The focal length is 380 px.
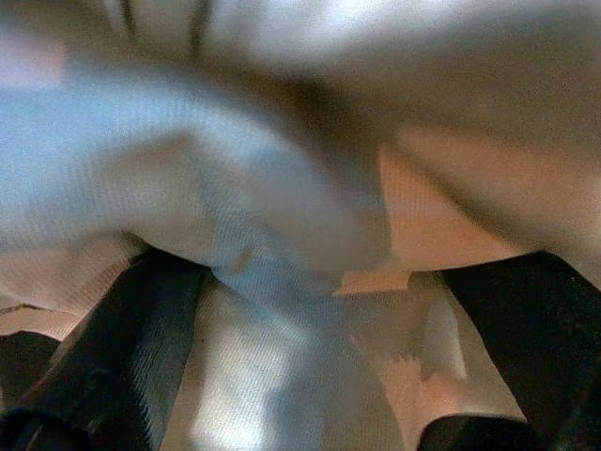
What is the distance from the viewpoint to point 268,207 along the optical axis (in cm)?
6.4

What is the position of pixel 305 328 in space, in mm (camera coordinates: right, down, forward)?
(1, 26, 94)

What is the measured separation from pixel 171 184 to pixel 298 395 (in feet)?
0.196

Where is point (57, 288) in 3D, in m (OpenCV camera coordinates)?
(-0.050, 0.014, 0.077)

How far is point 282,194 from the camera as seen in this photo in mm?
60

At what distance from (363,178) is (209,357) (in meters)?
0.061

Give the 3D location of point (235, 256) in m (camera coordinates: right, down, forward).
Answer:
(-0.014, 0.007, 0.080)

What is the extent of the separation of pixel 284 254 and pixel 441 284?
39 millimetres

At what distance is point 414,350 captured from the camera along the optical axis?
0.309 feet

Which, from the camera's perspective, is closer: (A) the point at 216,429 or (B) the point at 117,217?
(B) the point at 117,217

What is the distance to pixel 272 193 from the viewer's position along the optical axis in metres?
0.060

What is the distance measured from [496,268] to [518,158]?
0.99 inches

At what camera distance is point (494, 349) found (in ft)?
0.254

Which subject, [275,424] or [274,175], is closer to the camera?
[274,175]

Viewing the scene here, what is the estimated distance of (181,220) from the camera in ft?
0.222

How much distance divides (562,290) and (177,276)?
7.2cm

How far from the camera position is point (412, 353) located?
0.310ft

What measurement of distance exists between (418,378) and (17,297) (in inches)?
3.55

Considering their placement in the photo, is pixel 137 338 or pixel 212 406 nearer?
pixel 137 338

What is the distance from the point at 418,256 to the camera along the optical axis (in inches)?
2.95

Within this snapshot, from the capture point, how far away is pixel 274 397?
90 mm
